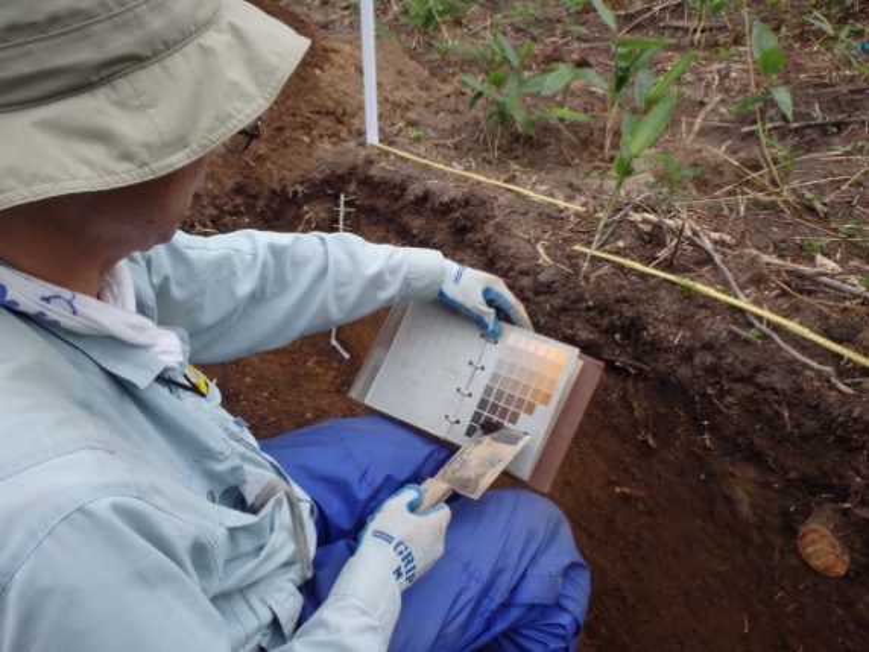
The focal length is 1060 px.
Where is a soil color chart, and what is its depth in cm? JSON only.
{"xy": [468, 377], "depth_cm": 134.5}
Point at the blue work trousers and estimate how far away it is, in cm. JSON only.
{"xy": [477, 564], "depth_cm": 120.8}
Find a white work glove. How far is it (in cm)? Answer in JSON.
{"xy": [404, 535], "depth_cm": 113.3}
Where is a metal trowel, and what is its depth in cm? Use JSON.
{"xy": [473, 467], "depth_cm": 123.9}
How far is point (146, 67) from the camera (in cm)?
83.4
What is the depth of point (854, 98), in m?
1.813
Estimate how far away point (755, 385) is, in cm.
137.2
